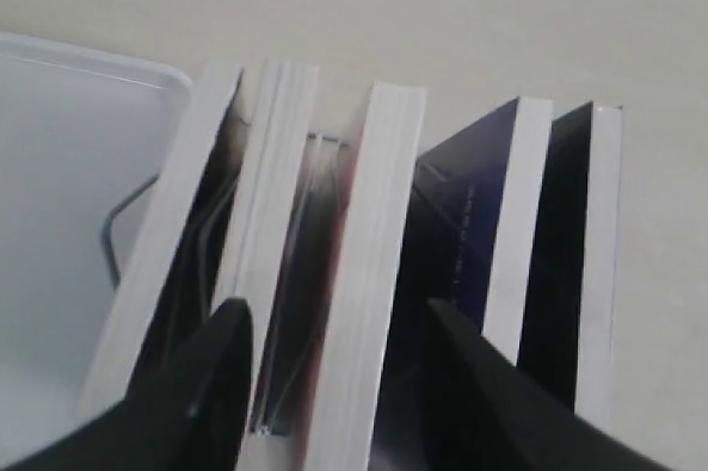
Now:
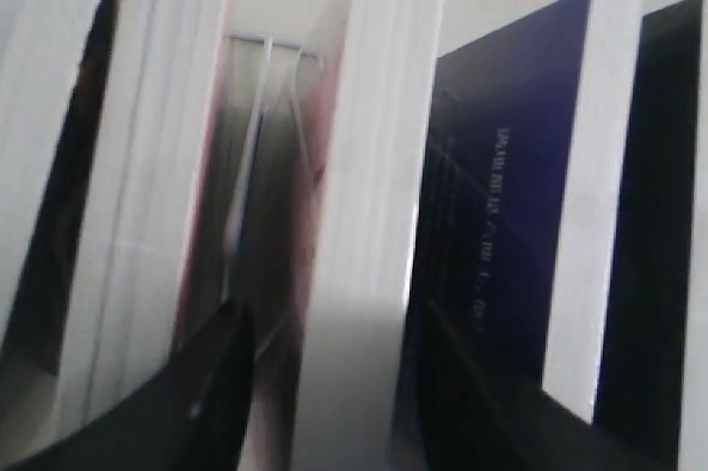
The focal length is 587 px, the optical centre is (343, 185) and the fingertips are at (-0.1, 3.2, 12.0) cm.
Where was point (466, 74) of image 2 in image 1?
[448, 157]
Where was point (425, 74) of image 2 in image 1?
[410, 155]
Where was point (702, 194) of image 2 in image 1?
[590, 231]
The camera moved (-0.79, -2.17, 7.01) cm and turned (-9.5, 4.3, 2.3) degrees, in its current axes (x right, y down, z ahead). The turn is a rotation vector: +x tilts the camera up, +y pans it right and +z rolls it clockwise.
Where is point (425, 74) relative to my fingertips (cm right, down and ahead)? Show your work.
In image 1: (410, 155)
Lens distortion: small
Corrected for the turn = (410, 155) rotated by (9.5, -4.3, -2.3) degrees = (363, 54)
Parallax in x = 363 - 425 = -62 px
Pixels from centre = 363 - 343 = 20 px
Depth = (focal length · move right - pixels from centre · move ahead) / parallax = (587 · (-0.79) - 20 · 7.01) / (-62) = (-463.73 - 140.2) / (-62) = -603.93 / (-62) = 9.7 cm
Right of the camera = (x - centre x) · depth / focal length = (425 - 343) · 9.7 / 587 = 1.4 cm
Down from the camera = (y - centre y) · depth / focal length = (74 - 185) · 9.7 / 587 = -1.8 cm
Offset = (right, down, depth) - fingertips = (1.4, -1.8, 9.7) - (-0.1, 3.2, 12.0) = (1.5, -5.0, -2.3) cm
Between the fingers? no
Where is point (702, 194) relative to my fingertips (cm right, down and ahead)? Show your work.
In image 1: (590, 231)
Lens distortion: small
Corrected for the turn = (590, 231) rotated by (9.5, -4.3, -2.3) degrees = (540, 125)
Parallax in x = 540 - 702 = -162 px
Pixels from centre = 540 - 343 = 197 px
Depth = (focal length · move right - pixels from centre · move ahead) / parallax = (587 · (-0.79) - 197 · 7.01) / (-162) = (-463.73 - 1380.97) / (-162) = -1844.7 / (-162) = 11.4 cm
Right of the camera = (x - centre x) · depth / focal length = (702 - 343) · 11.4 / 587 = 7.0 cm
Down from the camera = (y - centre y) · depth / focal length = (194 - 185) · 11.4 / 587 = 0.2 cm
Offset = (right, down, depth) - fingertips = (7.0, 0.2, 11.4) - (-0.1, 3.2, 12.0) = (7.1, -3.0, -0.6) cm
Between the fingers? no
